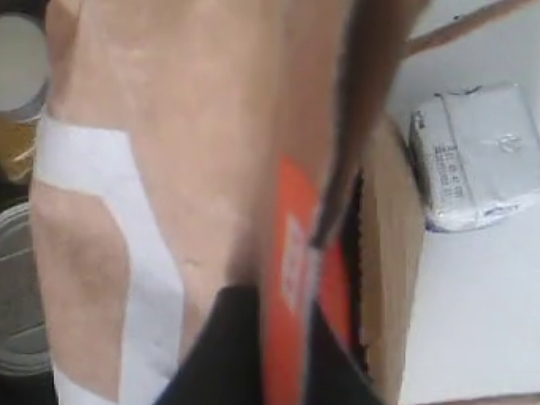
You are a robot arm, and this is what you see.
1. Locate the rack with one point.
This image doesn't seem to have a rack in it.
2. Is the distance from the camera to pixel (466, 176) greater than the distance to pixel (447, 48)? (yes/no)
no
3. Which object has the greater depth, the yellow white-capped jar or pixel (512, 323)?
pixel (512, 323)
